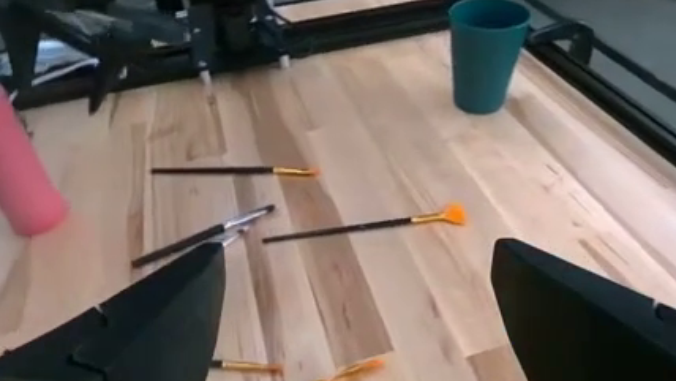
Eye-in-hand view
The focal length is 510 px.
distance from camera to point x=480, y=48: 0.514 m.
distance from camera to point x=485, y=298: 0.394 m.
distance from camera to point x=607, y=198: 0.465 m.
